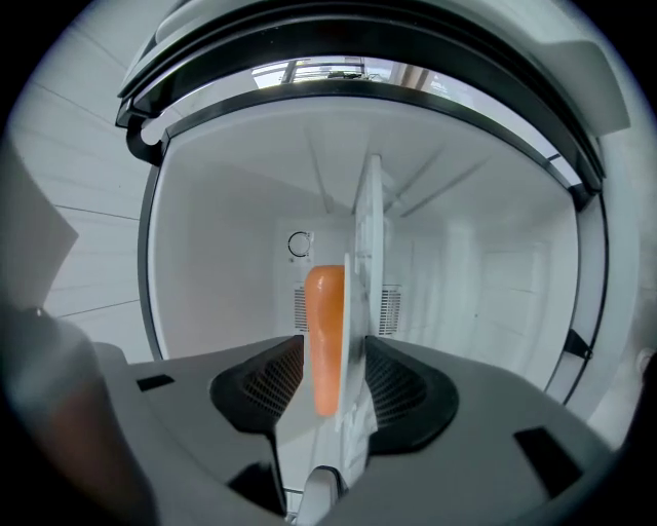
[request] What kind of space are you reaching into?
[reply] You are reaching into a smooth white compartment with a dark rim.
[request] Can you tell how far pixel (262, 262) is from the camera (cm)? A rough figure will do. Reply in plain English.
[reply] By my estimate, pixel (262, 262) is 24 cm from the camera.
[request] Report the depth value at pixel (443, 307). Use cm. A rough figure will do. Reply in plain English.
[reply] Relative to the camera, pixel (443, 307) sits at a depth of 27 cm.
[request] Does pixel (333, 132) sit beyond the 3 cm mark from the camera?
[reply] Yes
[request] How far away from the viewer does the spot seen at (366, 268) sit (cm)? A rough figure will do. Reply in plain English.
[reply] The image puts the spot seen at (366, 268) at a depth of 12 cm.
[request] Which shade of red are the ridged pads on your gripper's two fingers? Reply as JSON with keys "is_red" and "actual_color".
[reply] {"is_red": false, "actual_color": "black"}
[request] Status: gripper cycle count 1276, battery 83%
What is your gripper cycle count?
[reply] 1276 cycles
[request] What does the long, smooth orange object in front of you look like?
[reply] A carrot
